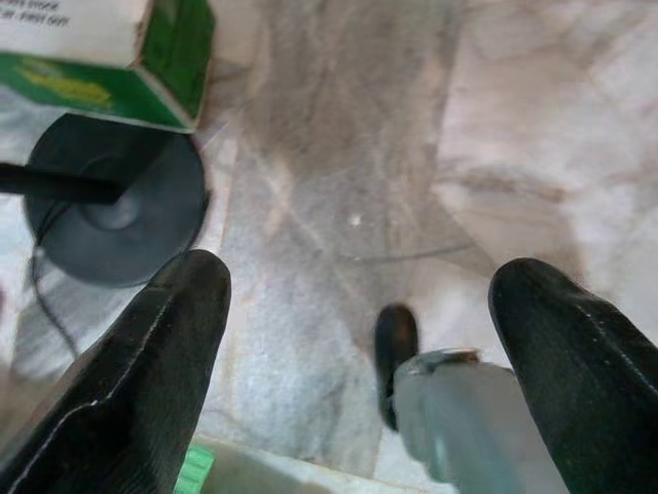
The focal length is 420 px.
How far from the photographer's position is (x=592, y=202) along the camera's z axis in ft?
2.145

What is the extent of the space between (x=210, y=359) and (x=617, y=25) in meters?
0.817

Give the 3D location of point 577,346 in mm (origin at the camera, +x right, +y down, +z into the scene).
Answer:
(41, 17, 71)

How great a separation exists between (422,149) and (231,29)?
361 mm

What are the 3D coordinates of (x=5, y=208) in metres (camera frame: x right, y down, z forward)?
(-0.540, -0.059, 0.680)

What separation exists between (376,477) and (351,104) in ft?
1.949

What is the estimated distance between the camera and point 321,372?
2.169 ft

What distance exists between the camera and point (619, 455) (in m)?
0.062

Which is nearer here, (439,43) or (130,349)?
(130,349)

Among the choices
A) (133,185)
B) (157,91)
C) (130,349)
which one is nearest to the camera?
(130,349)

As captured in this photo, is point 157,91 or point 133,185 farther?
point 133,185

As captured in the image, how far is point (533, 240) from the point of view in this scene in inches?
25.77

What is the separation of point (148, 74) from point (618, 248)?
721 mm

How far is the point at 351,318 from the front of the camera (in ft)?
2.160

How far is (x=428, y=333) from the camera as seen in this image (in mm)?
654

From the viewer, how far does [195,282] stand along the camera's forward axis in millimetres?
84

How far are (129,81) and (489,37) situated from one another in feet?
1.743

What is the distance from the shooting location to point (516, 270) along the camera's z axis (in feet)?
0.311

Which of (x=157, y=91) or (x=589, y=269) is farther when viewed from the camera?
(x=589, y=269)

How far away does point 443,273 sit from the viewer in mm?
655

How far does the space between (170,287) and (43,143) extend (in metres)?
0.737

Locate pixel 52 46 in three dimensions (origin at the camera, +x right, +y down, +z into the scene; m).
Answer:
(-0.324, -0.228, 0.478)

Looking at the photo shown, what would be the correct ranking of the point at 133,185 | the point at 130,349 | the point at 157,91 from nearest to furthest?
the point at 130,349 → the point at 157,91 → the point at 133,185
